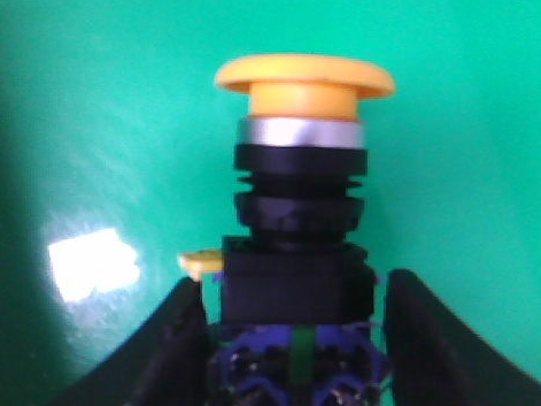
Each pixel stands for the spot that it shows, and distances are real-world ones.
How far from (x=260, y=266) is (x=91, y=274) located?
69 mm

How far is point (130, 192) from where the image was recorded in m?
0.158

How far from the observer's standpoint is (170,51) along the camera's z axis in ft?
0.524

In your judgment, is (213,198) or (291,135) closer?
(291,135)

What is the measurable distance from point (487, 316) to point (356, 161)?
0.088 metres

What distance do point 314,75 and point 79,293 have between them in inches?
3.58

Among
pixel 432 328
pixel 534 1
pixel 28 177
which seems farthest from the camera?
pixel 534 1

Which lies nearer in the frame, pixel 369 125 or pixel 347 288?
pixel 347 288

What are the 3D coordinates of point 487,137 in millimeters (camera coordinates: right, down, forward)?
(67, -20, 172)

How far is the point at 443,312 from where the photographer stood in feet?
0.314

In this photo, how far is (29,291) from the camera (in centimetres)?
15.3

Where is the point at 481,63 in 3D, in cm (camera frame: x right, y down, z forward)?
(6.6, -4.3, 17.2)

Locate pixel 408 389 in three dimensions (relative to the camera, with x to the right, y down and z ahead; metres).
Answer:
(0.024, 0.032, 0.099)

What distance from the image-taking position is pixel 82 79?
0.156 m

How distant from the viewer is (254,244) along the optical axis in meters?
0.112

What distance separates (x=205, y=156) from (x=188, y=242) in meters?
0.024

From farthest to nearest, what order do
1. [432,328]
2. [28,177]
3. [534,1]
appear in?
[534,1], [28,177], [432,328]

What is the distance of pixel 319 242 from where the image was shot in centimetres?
11.0

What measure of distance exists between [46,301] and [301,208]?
84mm

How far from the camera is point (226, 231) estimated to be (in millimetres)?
160

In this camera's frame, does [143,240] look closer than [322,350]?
No

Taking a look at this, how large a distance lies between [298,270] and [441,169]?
0.273 ft

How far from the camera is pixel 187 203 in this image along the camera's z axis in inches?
6.28
